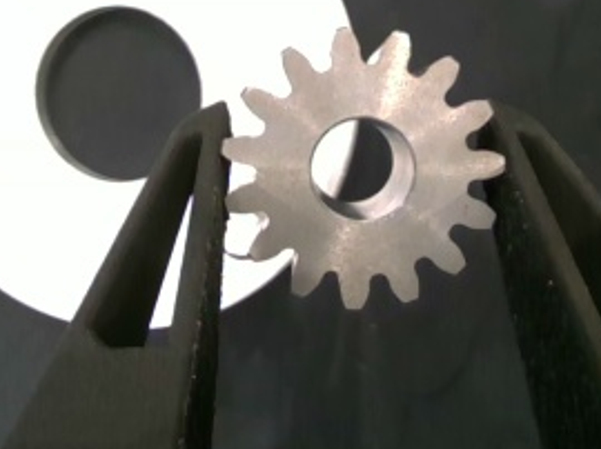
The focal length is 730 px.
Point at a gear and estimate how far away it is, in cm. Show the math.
Position in the image: (361, 238)
Edge pixels: (256, 176), (500, 156)
Size in pixels = √((500 - 256)² + (176 - 156)²) = 245 px
Real size ≈ 3.6 cm
Distance = focal length · real size / size in pixels = 730 · 3.6 / 245 = 10.7 cm
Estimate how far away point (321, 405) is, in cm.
21.4
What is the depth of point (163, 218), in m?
0.095
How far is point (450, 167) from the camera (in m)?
0.106
